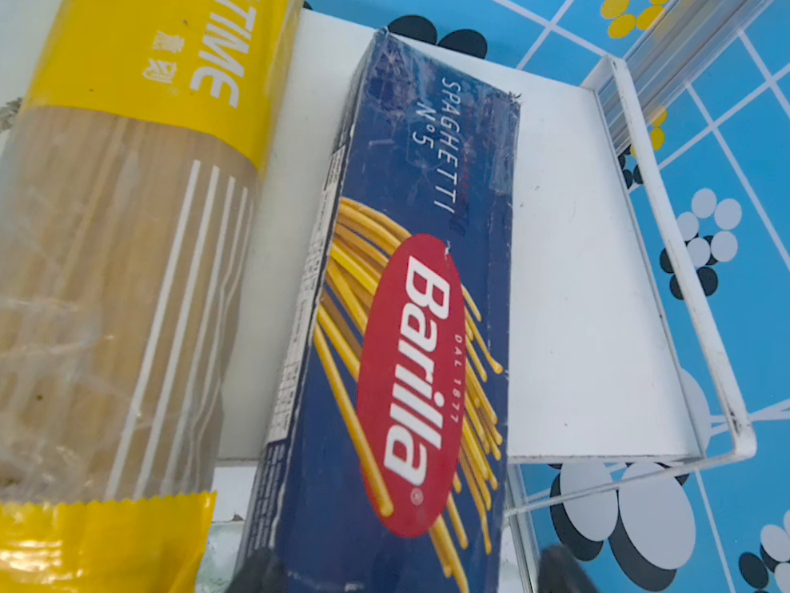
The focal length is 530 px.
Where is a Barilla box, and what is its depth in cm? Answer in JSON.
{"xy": [379, 483], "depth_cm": 13.7}
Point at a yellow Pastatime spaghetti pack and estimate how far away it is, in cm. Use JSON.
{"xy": [33, 516], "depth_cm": 10.6}
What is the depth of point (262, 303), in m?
0.185
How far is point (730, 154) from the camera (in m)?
0.391
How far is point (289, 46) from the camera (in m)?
0.228
